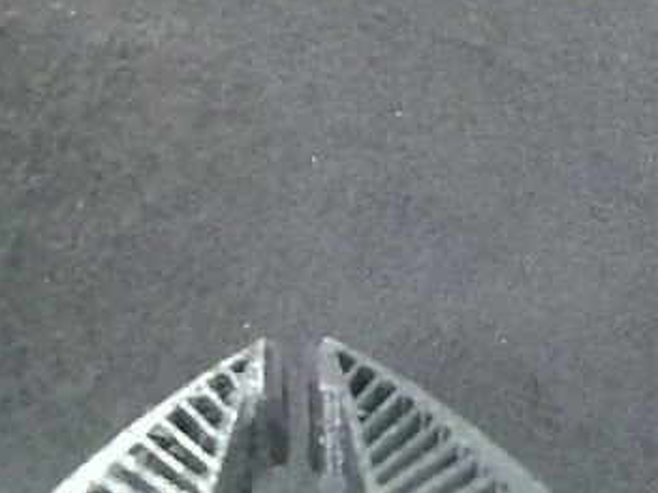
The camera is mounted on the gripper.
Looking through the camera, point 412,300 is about 18.8 cm away.
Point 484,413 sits 18.1 cm from the camera.
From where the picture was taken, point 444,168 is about 20.1 cm away.
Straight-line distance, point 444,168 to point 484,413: 5.8 cm.
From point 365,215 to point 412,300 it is 2.2 cm.
